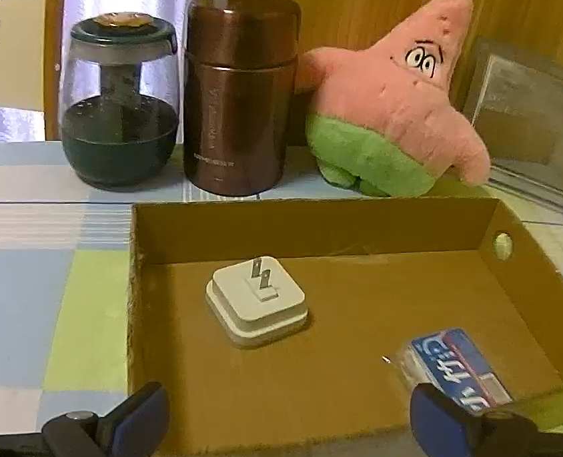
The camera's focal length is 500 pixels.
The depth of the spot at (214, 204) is 15.2 inches.
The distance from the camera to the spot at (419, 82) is 18.6 inches.
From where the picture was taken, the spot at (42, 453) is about 3.2 inches away.
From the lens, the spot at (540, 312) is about 15.2 inches away.
